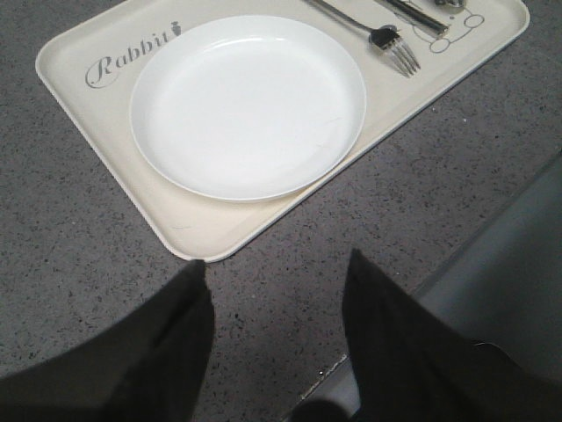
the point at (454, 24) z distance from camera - 39.4 cm
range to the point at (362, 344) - 10.6 cm
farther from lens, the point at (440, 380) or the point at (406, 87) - The point at (406, 87)
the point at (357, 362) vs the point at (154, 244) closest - The point at (357, 362)
